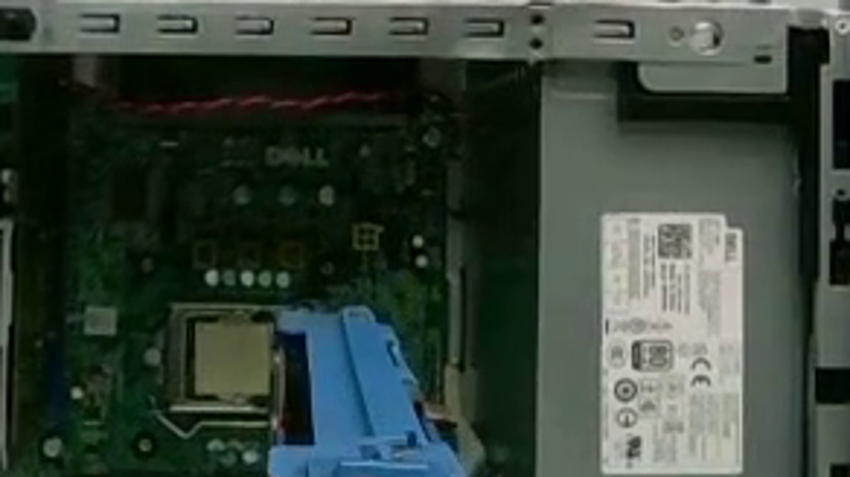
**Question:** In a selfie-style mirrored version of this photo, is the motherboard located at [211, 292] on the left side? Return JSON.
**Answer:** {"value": "no"}

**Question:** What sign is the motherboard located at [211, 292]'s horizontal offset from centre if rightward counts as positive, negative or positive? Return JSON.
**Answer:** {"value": "negative"}

